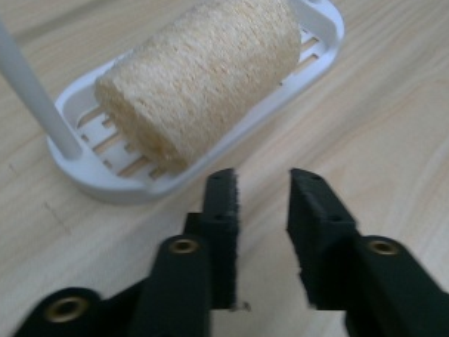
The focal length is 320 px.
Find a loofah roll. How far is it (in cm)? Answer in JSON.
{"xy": [176, 92], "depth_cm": 11.1}
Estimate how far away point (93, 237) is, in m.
0.130
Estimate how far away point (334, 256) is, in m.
0.077
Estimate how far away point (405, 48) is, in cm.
19.8
